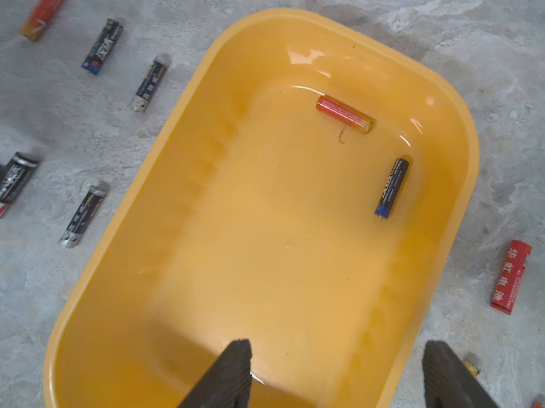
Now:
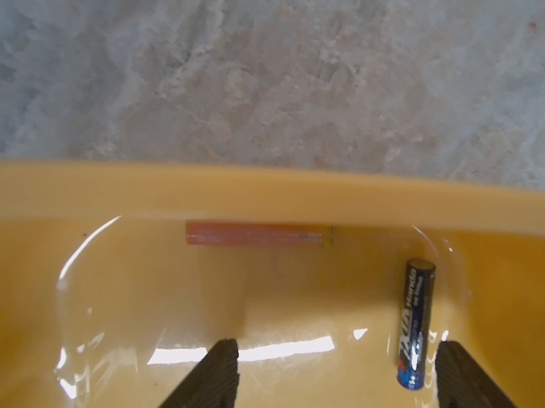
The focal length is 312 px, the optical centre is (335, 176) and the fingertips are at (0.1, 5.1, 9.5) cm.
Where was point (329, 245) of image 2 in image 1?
[367, 134]
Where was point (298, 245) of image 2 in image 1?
[355, 125]
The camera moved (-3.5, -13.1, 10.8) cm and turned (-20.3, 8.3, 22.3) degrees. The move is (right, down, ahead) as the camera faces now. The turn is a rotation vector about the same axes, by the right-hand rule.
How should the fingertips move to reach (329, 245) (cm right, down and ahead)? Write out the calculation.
Same point in image 1: (367, 134)
Lens distortion: small
With the camera's turn undone = (367, 134) rotated by (20.3, -8.3, -22.3) degrees = (280, 12)
Shift in y = 12 - 245 = -233 px
Pixels from centre = 12 - 176 = -164 px
Depth = (focal length × move down - pixels from centre × move ahead) / shift = (312 × (-13.1) - (-164) × 10.8) / (-233) = (-4087.2 - (-1771.2)) / (-233) = -2316 / (-233) = 9.9 cm
Right of the camera = (x - centre x) × depth / focal length = (329 - 335) × 9.9 / 312 = -0.2 cm
Down from the camera = (y - centre y) × depth / focal length = (245 - 176) × 9.9 / 312 = 2.2 cm
From the fingertips = (right, down, depth) - fingertips = (-0.2, 2.2, 9.9) - (0.1, 5.1, 9.5) = (-0.3, -2.9, 0.4) cm
Would the fingertips close on that exact spot? no
